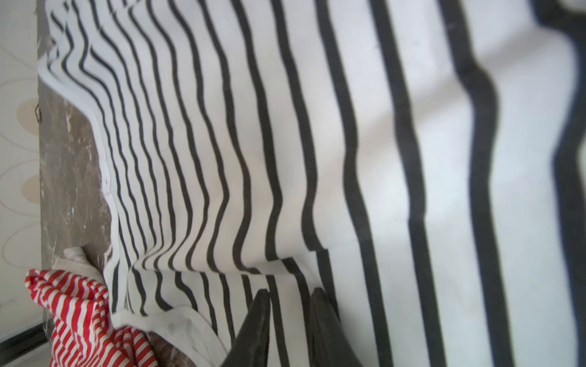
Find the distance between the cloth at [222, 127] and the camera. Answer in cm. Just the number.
11.1
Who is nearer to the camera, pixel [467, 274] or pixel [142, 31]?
pixel [467, 274]
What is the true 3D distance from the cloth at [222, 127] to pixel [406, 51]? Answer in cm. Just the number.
8.7
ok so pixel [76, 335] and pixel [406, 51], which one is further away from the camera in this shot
pixel [76, 335]
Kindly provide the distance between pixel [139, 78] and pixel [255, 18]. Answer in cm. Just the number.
10.0
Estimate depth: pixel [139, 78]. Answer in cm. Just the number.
13.8
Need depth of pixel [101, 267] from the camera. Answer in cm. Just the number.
22.4
